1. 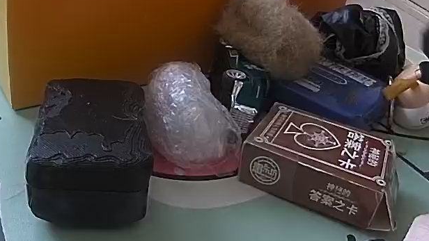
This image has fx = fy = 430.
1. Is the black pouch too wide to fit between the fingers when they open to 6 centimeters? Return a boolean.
False
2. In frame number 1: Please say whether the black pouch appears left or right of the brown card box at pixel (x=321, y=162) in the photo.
Left.
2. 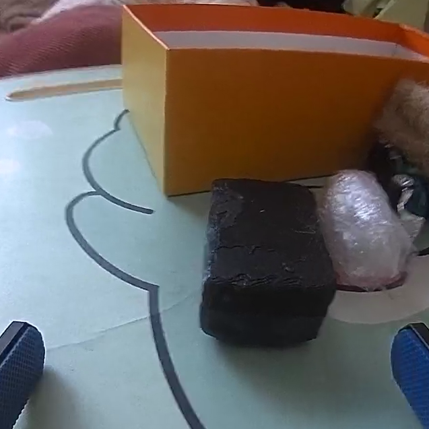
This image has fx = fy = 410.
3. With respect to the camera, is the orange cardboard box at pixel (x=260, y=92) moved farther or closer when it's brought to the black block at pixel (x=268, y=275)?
Closer.
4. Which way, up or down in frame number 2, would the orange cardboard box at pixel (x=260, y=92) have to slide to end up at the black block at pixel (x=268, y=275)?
Down.
